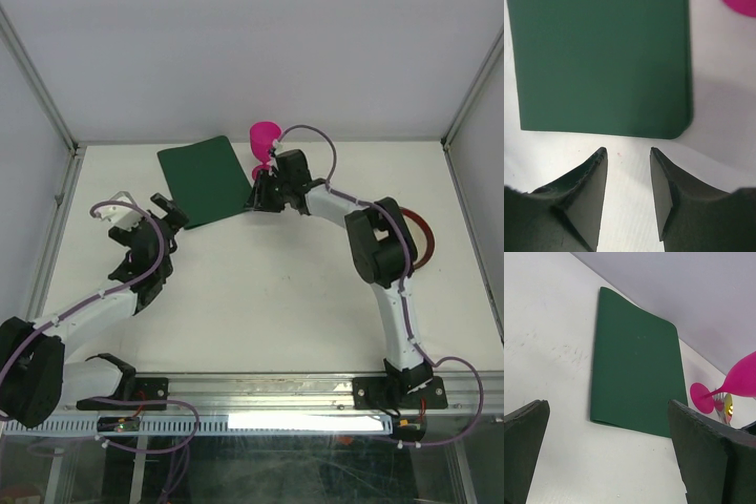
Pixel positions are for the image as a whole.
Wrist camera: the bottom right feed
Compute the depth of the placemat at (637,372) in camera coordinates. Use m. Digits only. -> 0.395
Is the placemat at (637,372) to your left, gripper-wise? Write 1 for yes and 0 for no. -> 0
